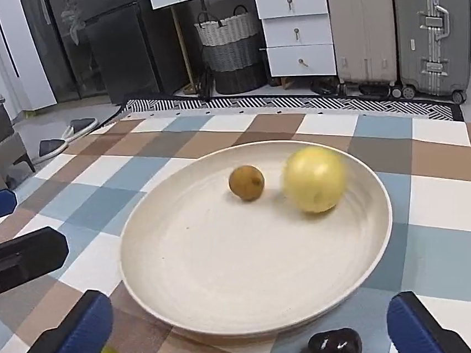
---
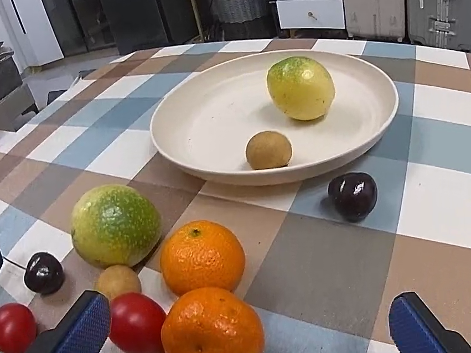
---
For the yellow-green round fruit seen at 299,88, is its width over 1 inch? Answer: Yes
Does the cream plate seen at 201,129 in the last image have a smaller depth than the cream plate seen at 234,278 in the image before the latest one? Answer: No
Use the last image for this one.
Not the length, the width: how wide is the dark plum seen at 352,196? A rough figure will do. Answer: 1 inch
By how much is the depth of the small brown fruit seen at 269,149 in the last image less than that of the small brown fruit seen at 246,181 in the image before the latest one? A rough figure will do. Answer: 3 inches
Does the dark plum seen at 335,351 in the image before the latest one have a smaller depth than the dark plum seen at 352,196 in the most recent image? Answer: Yes
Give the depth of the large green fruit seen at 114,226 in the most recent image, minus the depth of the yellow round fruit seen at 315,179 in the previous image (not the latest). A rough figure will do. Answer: -3 inches
